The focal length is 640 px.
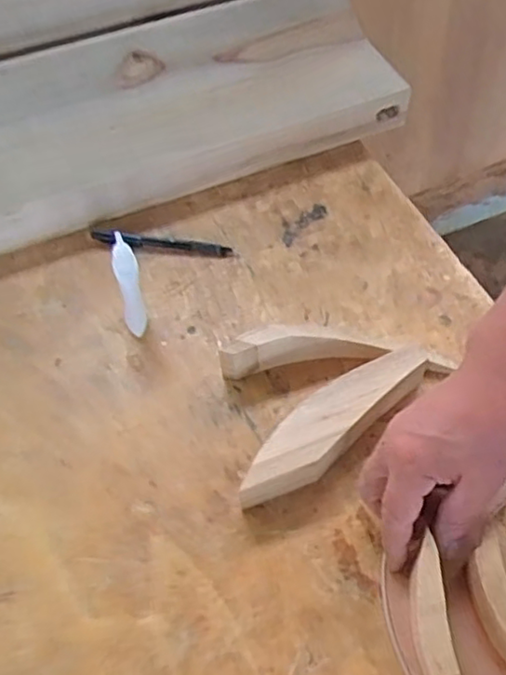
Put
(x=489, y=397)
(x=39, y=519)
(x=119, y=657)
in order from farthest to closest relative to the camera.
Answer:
(x=39, y=519) → (x=119, y=657) → (x=489, y=397)

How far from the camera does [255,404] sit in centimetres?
53.3

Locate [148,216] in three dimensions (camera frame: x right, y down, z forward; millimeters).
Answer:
(-110, -126, 684)

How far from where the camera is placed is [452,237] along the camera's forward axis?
1754 millimetres

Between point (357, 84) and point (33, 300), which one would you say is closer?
point (33, 300)

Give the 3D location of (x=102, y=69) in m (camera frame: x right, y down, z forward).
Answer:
(-0.163, -0.290, 0.720)

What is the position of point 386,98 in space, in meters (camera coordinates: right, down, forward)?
(0.144, -0.256, 0.705)

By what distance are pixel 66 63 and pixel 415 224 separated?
16.33 inches

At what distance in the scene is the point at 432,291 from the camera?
1.970ft

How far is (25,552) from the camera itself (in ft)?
1.551

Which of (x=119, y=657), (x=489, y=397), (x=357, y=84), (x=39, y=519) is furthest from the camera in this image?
(x=357, y=84)

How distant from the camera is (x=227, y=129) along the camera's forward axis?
2.218 feet

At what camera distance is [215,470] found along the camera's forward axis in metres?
0.505

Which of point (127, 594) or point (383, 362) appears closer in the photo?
point (127, 594)

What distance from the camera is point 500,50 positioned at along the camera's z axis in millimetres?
1517

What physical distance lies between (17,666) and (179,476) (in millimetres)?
171

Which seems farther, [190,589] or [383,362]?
[383,362]

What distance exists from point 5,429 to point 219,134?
361 millimetres

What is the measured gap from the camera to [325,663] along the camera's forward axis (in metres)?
0.416

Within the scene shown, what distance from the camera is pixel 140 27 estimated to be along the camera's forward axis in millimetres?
739

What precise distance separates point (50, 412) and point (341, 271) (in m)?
0.297

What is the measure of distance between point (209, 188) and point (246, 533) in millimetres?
378

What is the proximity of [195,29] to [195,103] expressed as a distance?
0.354ft
